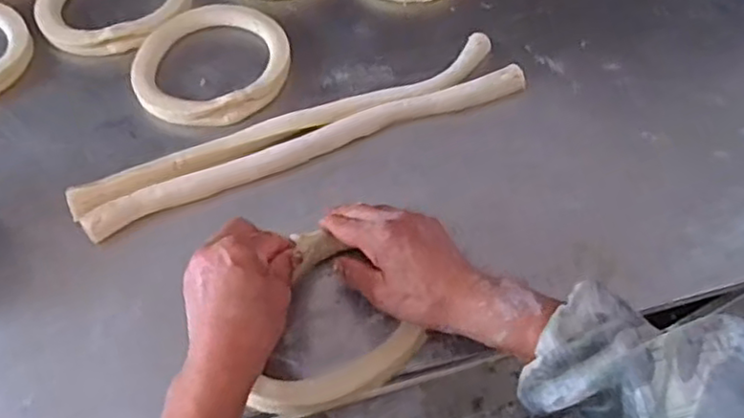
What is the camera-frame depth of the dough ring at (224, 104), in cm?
72.5
